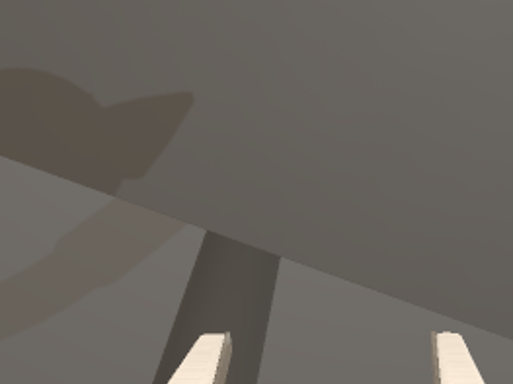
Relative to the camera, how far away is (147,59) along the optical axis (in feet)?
1.38

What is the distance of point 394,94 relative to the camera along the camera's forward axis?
1.343ft

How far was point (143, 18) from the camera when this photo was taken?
410 mm

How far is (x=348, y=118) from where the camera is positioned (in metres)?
0.42

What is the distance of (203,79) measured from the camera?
421mm

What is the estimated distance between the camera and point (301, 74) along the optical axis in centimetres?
41.2

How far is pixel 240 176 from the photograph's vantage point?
1.464 feet

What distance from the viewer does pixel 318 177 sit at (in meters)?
0.44

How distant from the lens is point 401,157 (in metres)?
0.43
